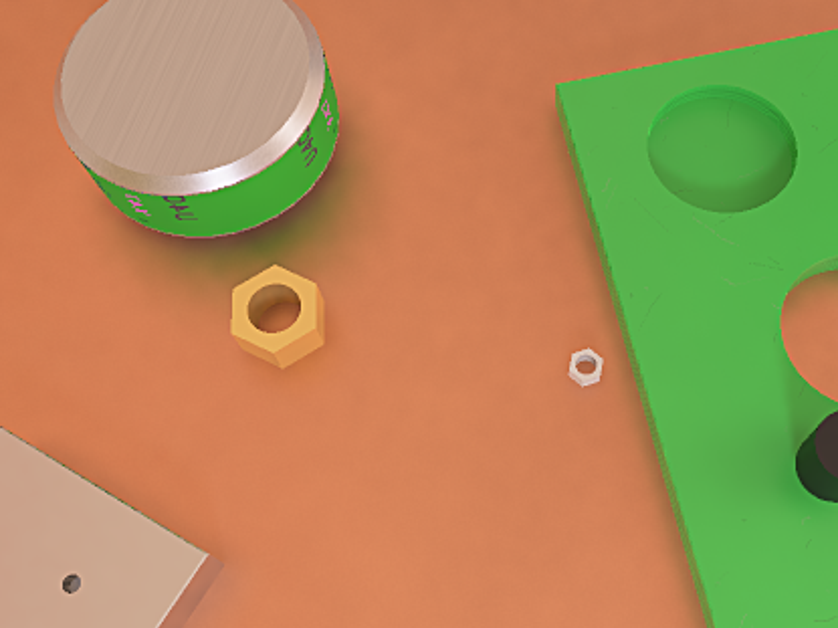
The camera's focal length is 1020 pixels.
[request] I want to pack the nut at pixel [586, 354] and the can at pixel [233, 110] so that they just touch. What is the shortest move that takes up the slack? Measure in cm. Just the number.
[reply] 10.4
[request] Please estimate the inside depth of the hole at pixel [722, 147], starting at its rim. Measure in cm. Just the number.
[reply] 0.7
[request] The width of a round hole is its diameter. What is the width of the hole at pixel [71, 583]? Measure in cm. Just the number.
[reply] 0.5
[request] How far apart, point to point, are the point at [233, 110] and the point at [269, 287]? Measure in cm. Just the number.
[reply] 5.5
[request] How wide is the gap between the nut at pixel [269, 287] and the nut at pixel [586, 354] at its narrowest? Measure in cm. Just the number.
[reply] 7.7
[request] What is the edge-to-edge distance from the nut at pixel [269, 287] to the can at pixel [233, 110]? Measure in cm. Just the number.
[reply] 2.1
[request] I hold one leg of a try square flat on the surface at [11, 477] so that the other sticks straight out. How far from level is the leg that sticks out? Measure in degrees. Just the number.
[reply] 90
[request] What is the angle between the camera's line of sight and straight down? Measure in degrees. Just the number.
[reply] 25
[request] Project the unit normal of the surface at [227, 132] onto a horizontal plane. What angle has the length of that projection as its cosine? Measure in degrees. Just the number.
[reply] 90
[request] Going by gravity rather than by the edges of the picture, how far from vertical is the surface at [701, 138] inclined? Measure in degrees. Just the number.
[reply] 90
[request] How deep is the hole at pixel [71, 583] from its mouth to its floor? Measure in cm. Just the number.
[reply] 0.5
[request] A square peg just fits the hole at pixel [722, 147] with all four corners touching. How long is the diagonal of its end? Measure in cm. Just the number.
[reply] 4.9
